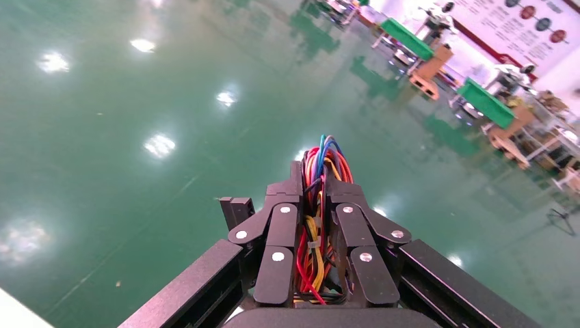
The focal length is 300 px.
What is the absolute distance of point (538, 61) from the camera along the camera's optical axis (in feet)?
20.17

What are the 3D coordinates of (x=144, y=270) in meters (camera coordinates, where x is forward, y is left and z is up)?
(1.151, 0.572, -0.403)

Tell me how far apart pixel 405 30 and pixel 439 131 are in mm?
2235

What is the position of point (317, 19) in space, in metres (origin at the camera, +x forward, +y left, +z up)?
(4.859, -0.420, 2.420)

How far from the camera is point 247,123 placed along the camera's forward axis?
2094 millimetres

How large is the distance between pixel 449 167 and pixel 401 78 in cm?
206.0

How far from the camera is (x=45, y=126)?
134.7 cm

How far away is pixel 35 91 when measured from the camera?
1.44 meters

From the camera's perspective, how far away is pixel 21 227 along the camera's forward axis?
1.05m

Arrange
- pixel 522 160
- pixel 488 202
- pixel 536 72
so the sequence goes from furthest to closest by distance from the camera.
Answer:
pixel 536 72 > pixel 522 160 > pixel 488 202

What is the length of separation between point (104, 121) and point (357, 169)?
1.78 metres

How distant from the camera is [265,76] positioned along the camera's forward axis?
2673mm

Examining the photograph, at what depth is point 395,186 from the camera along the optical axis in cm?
258.3

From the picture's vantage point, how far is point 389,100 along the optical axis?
396.1cm

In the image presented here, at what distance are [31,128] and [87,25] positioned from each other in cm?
101.2

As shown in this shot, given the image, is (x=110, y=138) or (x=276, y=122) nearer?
(x=110, y=138)

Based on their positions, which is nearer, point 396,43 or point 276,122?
point 276,122
